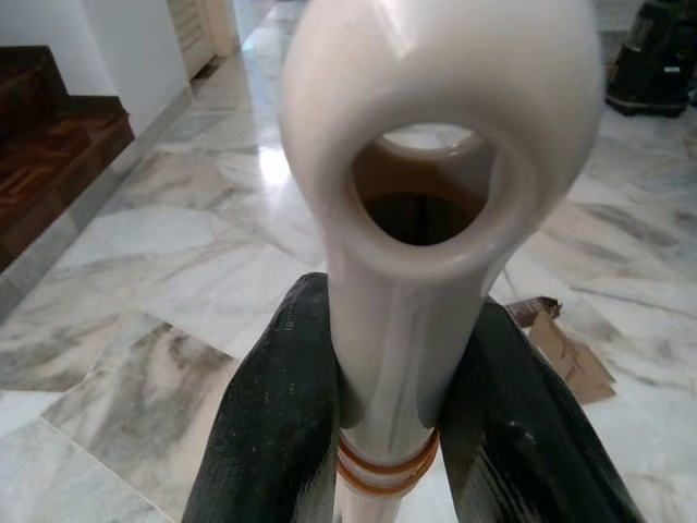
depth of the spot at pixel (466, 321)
62 millimeters.
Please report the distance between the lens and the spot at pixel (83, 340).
1013 millimeters.
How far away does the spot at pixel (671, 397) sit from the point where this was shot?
869 millimeters.
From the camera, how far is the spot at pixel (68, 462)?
810 millimeters.
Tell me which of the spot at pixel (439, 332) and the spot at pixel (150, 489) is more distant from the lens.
The spot at pixel (150, 489).
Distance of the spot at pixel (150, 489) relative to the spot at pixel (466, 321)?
889 millimeters.
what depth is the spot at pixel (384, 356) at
63 millimeters.
